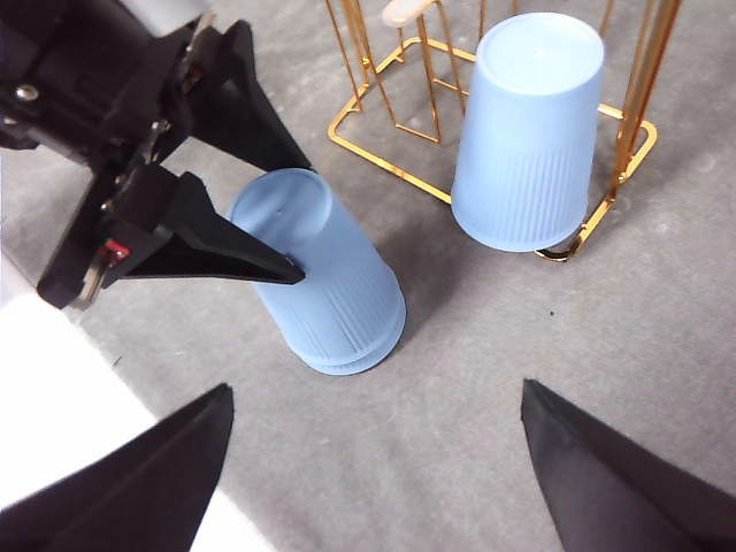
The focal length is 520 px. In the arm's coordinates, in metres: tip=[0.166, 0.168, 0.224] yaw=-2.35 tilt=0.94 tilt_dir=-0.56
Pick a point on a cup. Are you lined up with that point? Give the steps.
Cup: at (340, 319)
Where the gripper would land, going straight down: (477, 509)
Error right in the picture ≈ -0.060 m
Error up in the picture ≈ 0.091 m
Picture right, in the arm's axes = (cos(yaw), sin(yaw)) = (cos(-2.35), sin(-2.35)) = (-0.703, -0.711)
Picture up, in the arm's axes = (-sin(yaw), cos(yaw)) = (0.711, -0.703)
Move = error right × picture right + error up × picture up = -0.060 × (-0.703, -0.711) + 0.091 × (0.711, -0.703) = (0.107, -0.021) m
New position = tip + move = (0.166, 0.168) + (0.107, -0.021) = (0.273, 0.147) m
Length of the move = √(0.107² + (-0.021)²) = 0.109 m
Lined up (within 0.02 m)? 0.109 ≥ 0.02, so no
